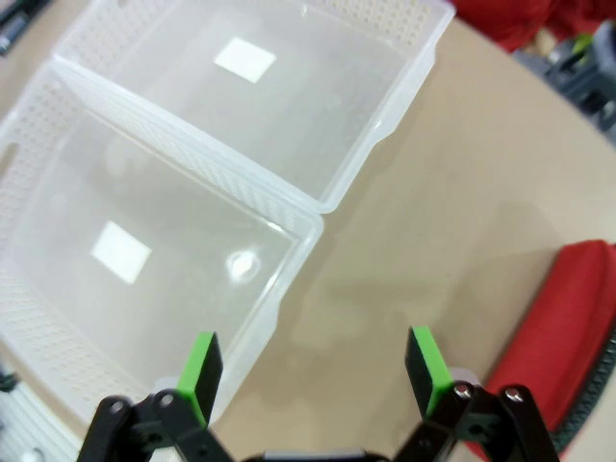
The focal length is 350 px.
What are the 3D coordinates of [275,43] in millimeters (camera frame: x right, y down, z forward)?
(-32, -183, 298)

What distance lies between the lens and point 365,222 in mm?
279

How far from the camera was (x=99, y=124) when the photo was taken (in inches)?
11.29

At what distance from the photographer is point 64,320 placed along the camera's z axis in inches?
10.41

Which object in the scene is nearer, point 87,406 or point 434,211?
point 87,406

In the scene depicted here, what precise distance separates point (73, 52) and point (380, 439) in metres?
0.44

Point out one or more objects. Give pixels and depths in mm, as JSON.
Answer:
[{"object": "black zipper", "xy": [589, 395], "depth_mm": 167}]

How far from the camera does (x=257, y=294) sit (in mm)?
269

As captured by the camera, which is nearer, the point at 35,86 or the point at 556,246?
the point at 35,86

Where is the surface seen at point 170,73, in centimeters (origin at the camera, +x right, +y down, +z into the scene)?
(-13.3, -15.5, 29.3)

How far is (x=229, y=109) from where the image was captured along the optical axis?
0.29m

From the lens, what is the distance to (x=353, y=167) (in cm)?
21.1

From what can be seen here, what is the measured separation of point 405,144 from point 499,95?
0.12 metres

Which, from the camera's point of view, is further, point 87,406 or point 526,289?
point 526,289

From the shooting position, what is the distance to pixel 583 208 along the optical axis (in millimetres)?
283

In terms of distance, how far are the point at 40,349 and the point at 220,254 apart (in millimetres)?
177

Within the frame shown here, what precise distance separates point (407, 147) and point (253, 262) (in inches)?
6.37

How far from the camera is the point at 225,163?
0.21 meters
